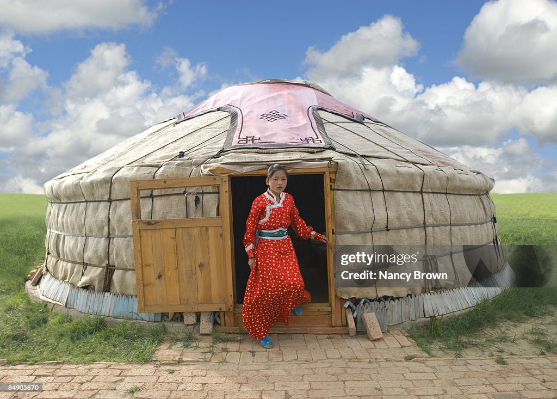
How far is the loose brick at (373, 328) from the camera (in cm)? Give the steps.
Edge pixels: (367, 312), (377, 340)
Physical size ≈ 26.5 cm
Size in pixels = √((377 − 367)² + (340 − 312)²) = 30 px
Focal length ≈ 430 px
Depth = focal length × physical size ÷ size in pixels = 430 × 26.5 ÷ 30 = 379.8 cm
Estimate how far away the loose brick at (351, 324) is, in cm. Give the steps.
Edge pixels: (348, 308), (353, 336)
Physical size ≈ 25.7 cm
Size in pixels = √((353 − 348)² + (336 − 308)²) = 28 px
Depth = focal length × physical size ÷ size in pixels = 430 × 25.7 ÷ 28 = 394.7 cm
